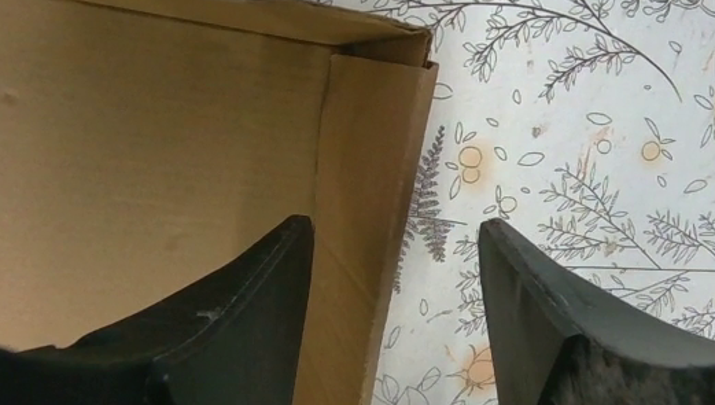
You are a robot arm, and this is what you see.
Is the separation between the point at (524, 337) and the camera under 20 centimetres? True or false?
true
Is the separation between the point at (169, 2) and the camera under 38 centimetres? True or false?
true
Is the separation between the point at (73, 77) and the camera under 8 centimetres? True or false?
false
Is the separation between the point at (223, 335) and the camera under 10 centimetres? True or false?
true
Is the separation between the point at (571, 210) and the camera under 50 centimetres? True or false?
true
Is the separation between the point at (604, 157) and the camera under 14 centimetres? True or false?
false
